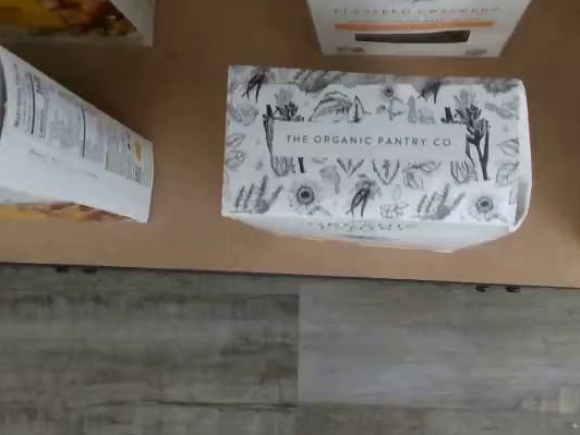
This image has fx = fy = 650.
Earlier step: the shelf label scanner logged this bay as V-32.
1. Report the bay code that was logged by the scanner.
V-32
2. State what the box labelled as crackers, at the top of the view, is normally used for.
It is used to hold and protect crackers until they are eaten.
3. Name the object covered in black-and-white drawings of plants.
A food box
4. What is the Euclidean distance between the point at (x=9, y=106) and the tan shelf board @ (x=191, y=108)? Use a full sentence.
As the crow flies, the point at (x=9, y=106) to the tan shelf board @ (x=191, y=108) is 202 mm.
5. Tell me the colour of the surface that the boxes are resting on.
The surface under the boxes is tan brown.
